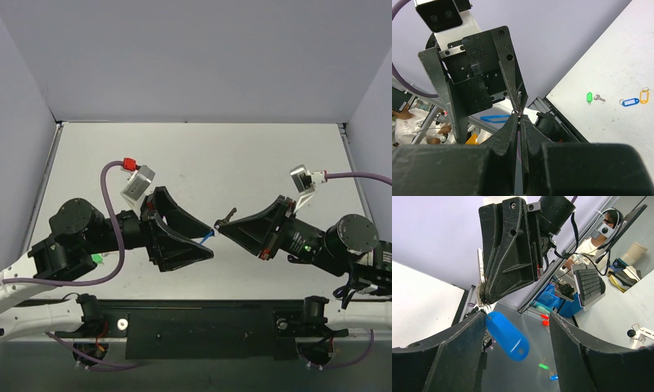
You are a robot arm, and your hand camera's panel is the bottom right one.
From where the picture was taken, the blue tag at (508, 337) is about 5 inches away.
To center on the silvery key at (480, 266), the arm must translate left.
